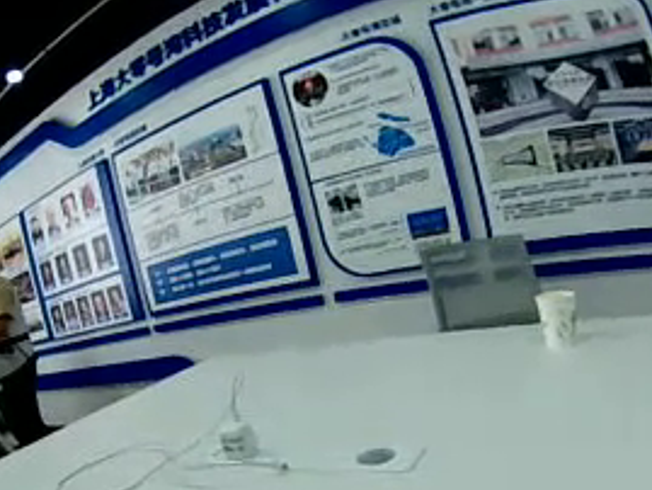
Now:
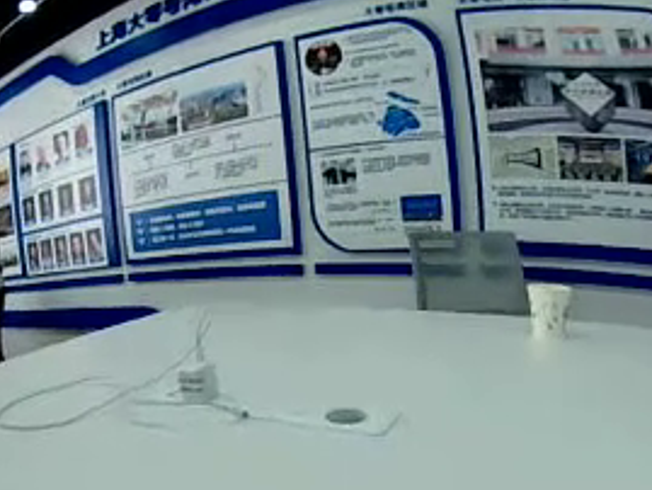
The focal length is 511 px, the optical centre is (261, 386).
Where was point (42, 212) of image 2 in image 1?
[60, 275]
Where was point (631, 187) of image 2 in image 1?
[627, 169]
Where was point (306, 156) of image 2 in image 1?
[309, 188]
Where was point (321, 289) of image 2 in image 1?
[343, 317]
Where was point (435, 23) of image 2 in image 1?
[411, 37]
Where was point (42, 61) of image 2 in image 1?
[37, 128]
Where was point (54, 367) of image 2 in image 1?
[100, 437]
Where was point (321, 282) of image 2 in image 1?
[342, 309]
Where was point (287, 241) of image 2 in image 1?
[303, 274]
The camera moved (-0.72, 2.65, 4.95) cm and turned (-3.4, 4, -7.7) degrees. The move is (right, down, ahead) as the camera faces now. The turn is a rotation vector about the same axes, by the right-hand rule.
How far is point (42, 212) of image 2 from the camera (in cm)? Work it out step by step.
Same point in image 1: (60, 275)
Lens distortion: too large to triangulate
Estimated depth ≈ 329.6 cm
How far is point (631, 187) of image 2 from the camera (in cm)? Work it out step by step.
Same point in image 1: (627, 169)
Lens distortion: too large to triangulate
Estimated depth ≈ 147.8 cm
